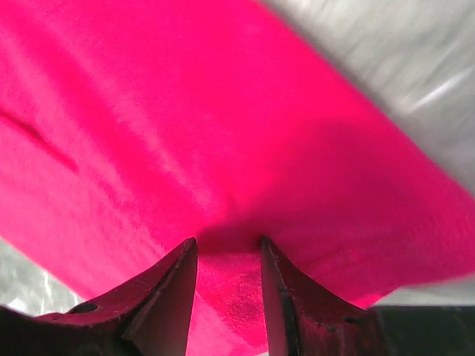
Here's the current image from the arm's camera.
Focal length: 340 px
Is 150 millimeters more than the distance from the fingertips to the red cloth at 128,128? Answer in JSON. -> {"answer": true}
